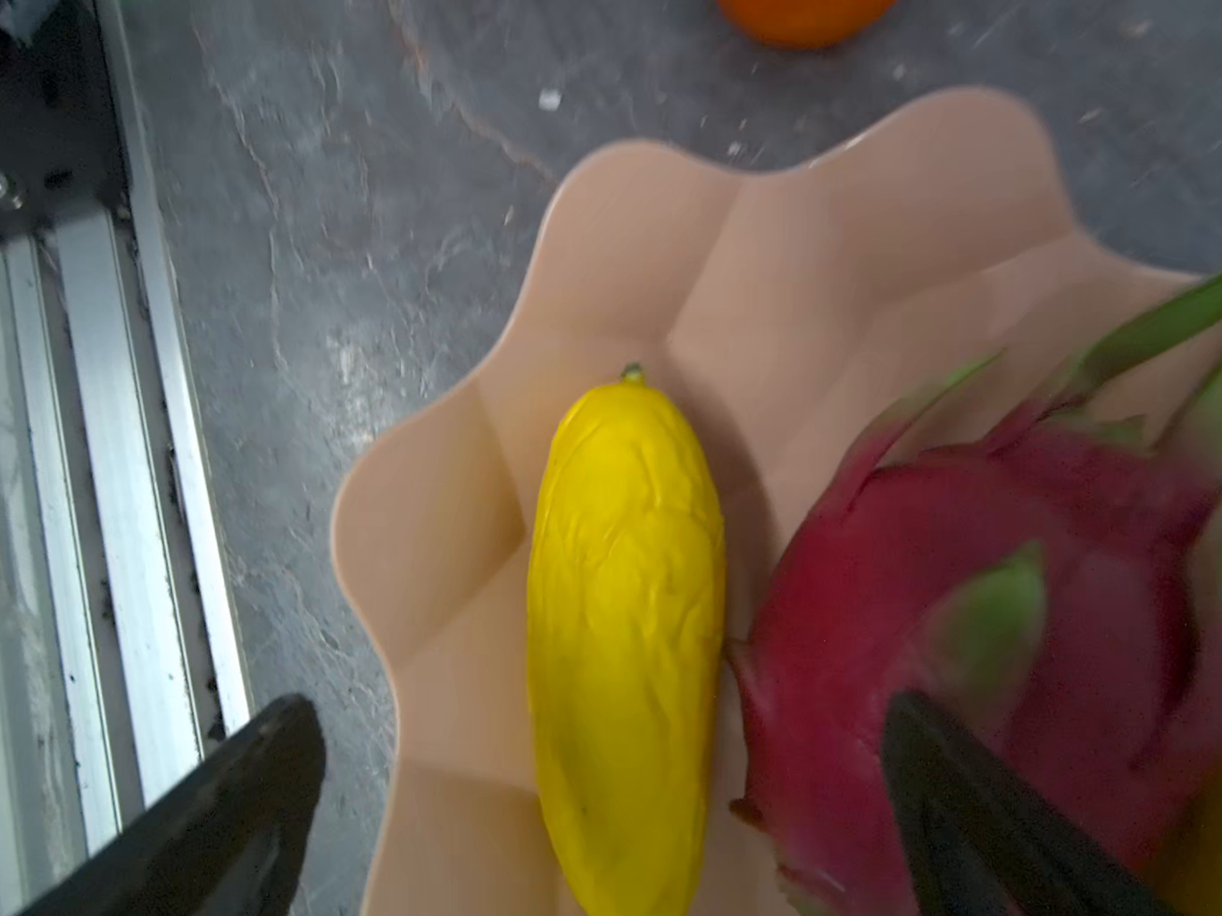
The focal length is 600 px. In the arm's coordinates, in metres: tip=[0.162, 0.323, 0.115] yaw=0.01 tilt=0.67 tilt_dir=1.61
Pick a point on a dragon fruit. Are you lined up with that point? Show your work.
Dragon fruit: pixel (991, 589)
Where the gripper would land if lowered straight down: (599, 677)
Gap right in the picture ≈ 0.074 m
Gap up in the picture ≈ 0.020 m
Picture right, in the arm's axes = (cos(yaw), sin(yaw)) = (cos(0.01), sin(0.01)) = (1.000, 0.010)
Picture up, in the arm's axes = (-sin(yaw), cos(yaw)) = (-0.010, 1.000)
Move = gap right · picture right + gap up · picture up = 0.074 · (1.000, 0.010) + 0.020 · (-0.010, 1.000) = (0.074, 0.021) m
New position = tip + move = (0.162, 0.323) + (0.074, 0.021) = (0.236, 0.344) m
Distance to move = √(0.074² + 0.021²) = 0.077 m
Lined up (within 0.02 m)? 0.077 ≥ 0.02, so no
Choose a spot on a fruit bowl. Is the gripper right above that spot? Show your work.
Fruit bowl: pixel (778, 254)
Where the gripper would land if lowered straight down: (599, 677)
Gap right in the picture ≈ 0.052 m
Gap up in the picture ≈ 0.103 m
Picture right, in the arm's axes = (cos(yaw), sin(yaw)) = (cos(0.01), sin(0.01)) = (1.000, 0.010)
Picture up, in the arm's axes = (-sin(yaw), cos(yaw)) = (-0.010, 1.000)
Move = gap right · picture right + gap up · picture up = 0.052 · (1.000, 0.010) + 0.103 · (-0.010, 1.000) = (0.051, 0.104) m
New position = tip + move = (0.162, 0.323) + (0.051, 0.104) = (0.213, 0.427) m
Distance to move = √(0.051² + 0.104²) = 0.116 m
Lined up (within 0.02 m)? 0.116 ≥ 0.02, so no
